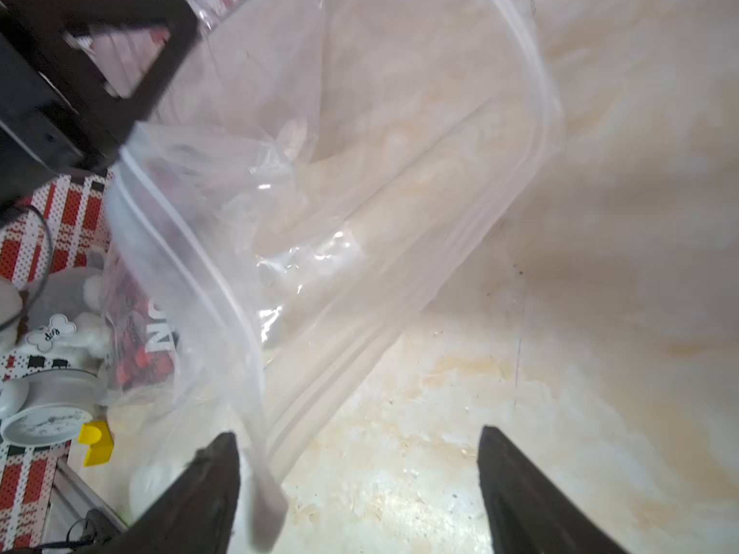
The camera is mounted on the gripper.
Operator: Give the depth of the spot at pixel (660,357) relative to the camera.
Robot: I'd say 16.4 cm.
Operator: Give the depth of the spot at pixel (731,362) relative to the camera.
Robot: I'd say 15.2 cm.
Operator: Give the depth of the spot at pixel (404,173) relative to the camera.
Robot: I'd say 26.5 cm.
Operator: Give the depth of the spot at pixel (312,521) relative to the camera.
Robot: I'd say 25.4 cm.
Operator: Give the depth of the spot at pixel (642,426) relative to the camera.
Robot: I'd say 16.4 cm.
